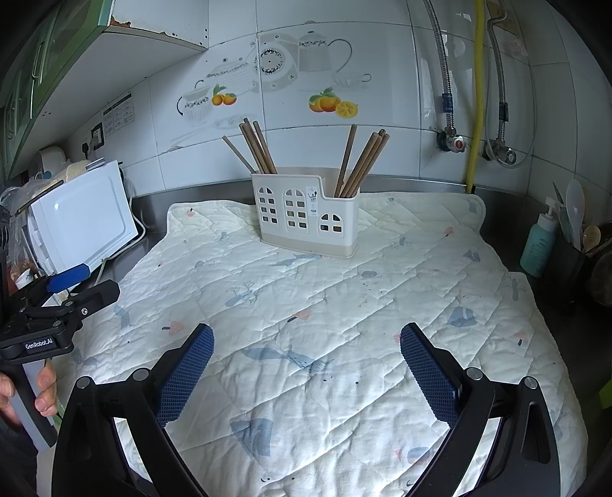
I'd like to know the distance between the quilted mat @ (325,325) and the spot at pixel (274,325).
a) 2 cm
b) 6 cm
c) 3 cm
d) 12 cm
b)
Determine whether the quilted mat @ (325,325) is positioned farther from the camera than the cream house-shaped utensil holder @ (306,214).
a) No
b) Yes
a)
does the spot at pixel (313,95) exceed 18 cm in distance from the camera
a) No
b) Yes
b)
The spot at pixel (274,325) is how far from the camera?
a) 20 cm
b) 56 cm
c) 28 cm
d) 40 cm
c)
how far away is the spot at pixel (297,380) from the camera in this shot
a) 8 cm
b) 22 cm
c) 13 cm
b)
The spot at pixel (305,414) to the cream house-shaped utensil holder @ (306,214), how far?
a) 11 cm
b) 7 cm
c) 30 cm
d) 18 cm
c)
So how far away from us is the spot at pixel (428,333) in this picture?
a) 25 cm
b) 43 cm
a)
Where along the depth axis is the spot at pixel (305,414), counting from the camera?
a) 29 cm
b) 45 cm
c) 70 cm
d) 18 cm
d)
